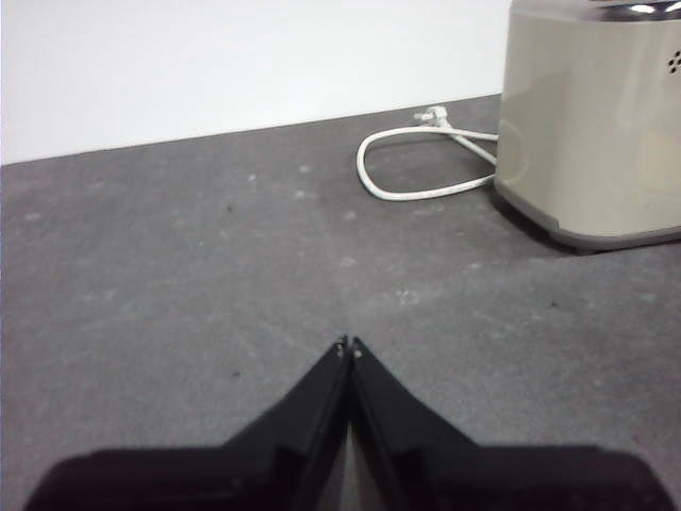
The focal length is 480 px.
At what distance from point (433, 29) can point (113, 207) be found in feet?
1.746

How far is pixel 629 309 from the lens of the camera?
12.88 inches

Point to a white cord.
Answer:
[411,196]

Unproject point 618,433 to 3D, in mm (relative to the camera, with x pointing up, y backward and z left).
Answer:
(-91, -247, -138)

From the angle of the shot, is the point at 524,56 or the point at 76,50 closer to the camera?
the point at 524,56

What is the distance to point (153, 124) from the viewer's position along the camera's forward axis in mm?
714

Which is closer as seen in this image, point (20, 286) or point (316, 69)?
point (20, 286)

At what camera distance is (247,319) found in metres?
0.350

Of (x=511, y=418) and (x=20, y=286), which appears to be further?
(x=20, y=286)

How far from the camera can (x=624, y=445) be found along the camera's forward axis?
242 mm

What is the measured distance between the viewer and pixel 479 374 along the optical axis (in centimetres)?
28.9

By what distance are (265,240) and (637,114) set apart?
30.5 centimetres

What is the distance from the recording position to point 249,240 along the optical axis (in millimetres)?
449

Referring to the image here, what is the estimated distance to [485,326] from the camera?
324 mm

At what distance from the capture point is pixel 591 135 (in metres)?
0.331

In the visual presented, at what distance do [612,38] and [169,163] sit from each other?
0.528m

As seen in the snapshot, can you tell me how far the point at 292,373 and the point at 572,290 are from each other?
208 millimetres

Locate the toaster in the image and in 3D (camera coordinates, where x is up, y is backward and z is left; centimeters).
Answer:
(596, 117), at (9.2, -32.4, -16.5)

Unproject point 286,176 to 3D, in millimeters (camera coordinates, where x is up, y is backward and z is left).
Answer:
(95, -576, 73)
